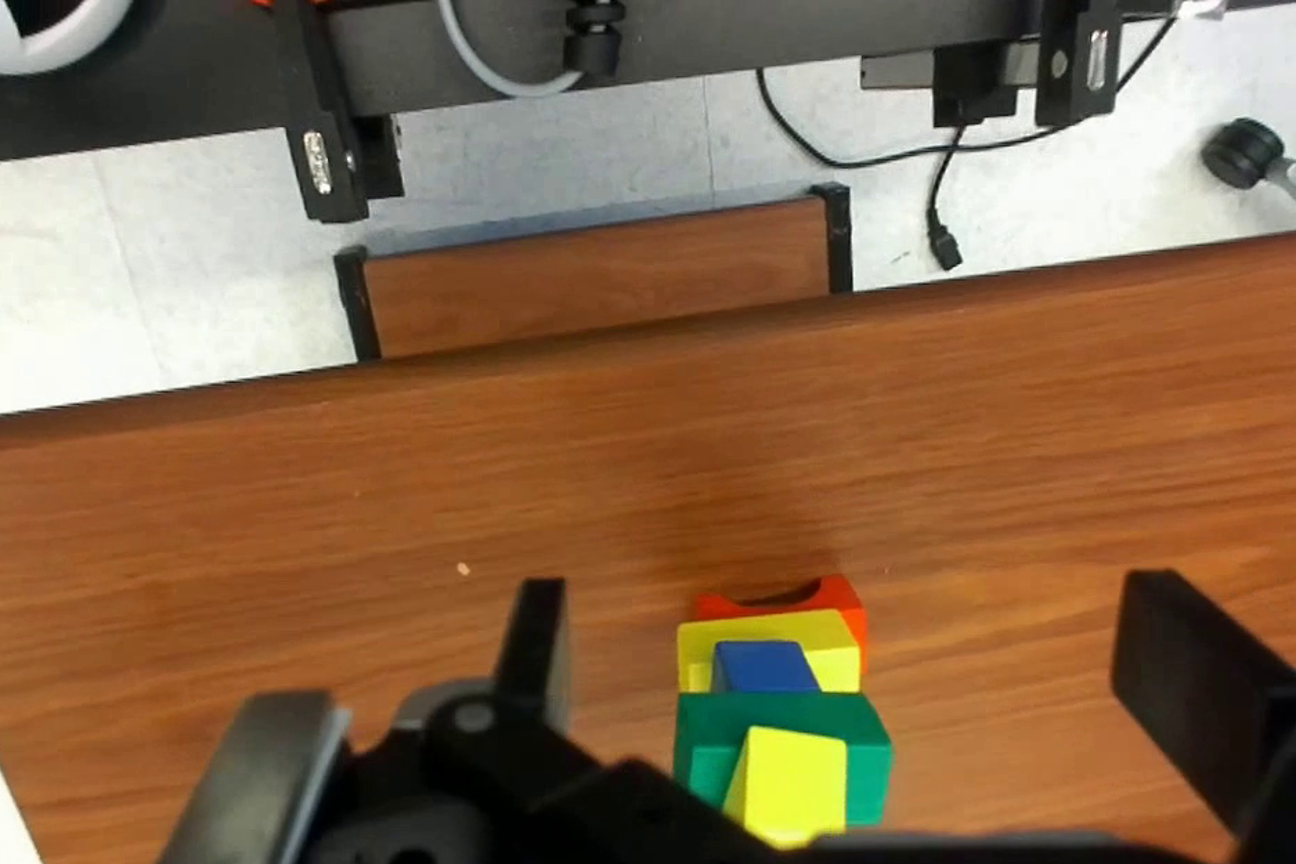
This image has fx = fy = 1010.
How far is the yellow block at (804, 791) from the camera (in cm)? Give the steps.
Real size: about 3.2 cm
Edge pixels: (733, 779), (846, 799)
Size in the image = sqrt((846 - 733)^2 + (799 - 779)^2) = 115 px
Depth = focal length * real size / size in the image = 1010 * 3.2 / 115 = 28.1 cm
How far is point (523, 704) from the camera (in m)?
0.119
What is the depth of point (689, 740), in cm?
29.2
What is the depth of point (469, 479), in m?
0.365
